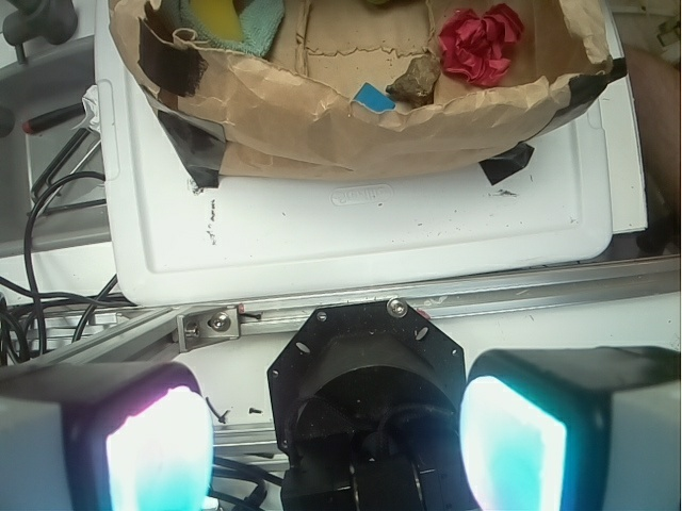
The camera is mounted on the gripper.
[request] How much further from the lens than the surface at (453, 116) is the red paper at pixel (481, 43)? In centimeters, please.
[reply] 8.3
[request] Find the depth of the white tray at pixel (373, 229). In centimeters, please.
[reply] 29.1
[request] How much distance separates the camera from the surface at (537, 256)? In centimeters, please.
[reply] 28.8
